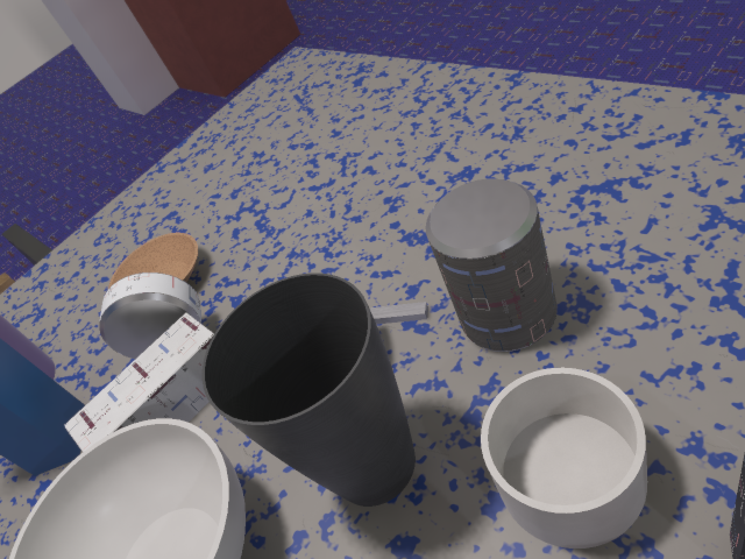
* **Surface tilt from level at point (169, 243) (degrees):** 48 deg
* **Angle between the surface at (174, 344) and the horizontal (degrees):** 0 deg
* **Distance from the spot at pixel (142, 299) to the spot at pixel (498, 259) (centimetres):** 30.4 cm
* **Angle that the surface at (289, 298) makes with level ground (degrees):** 87 deg
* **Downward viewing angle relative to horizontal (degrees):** 43 deg
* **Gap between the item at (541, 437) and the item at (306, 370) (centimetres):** 4.8 cm
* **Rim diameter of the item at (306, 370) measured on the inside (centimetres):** 9.5 cm
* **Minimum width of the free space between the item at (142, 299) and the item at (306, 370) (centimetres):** 17.3 cm
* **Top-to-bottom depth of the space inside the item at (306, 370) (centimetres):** 14.2 cm
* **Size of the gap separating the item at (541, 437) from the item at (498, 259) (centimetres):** 5.4 cm
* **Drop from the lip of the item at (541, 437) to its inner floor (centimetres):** 4.8 cm
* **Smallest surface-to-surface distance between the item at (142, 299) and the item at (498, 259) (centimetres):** 23.0 cm
